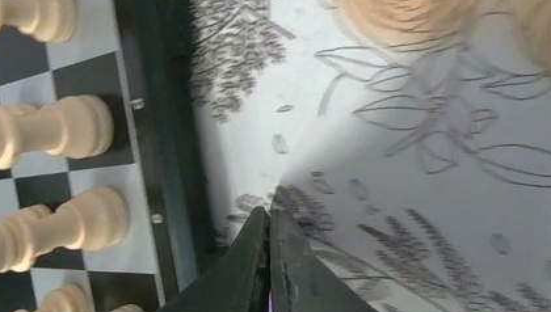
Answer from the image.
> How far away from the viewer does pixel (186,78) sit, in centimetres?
about 16.3 cm
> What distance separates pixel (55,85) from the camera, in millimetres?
about 174 mm
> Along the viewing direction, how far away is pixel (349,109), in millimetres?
about 137 mm
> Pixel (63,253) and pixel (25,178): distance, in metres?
about 0.029 m
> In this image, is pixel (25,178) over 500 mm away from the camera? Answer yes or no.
no
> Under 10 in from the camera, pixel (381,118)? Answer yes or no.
yes
